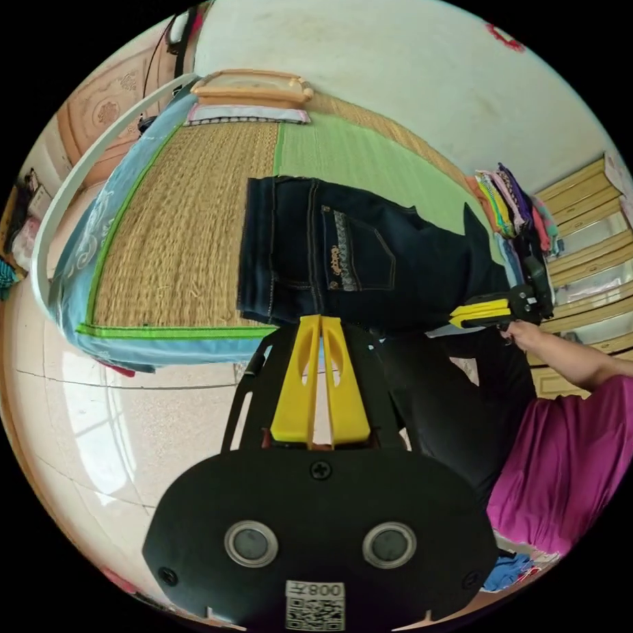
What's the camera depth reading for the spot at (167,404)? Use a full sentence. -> The spot at (167,404) lies at roughly 27.3 in from the camera.
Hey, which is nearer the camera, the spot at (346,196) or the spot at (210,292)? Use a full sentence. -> Checking the spot at (346,196) against the spot at (210,292), the one with less depth is the spot at (210,292).
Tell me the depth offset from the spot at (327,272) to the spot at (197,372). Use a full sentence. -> Along the optical axis, the spot at (197,372) is offset behind the spot at (327,272) by 17.7 in.
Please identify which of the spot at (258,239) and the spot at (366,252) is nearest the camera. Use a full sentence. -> Between the spot at (258,239) and the spot at (366,252), the lens is nearest to the spot at (258,239).
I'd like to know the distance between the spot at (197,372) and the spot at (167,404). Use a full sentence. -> A string stretched from the spot at (197,372) to the spot at (167,404) would measure 9.1 in.
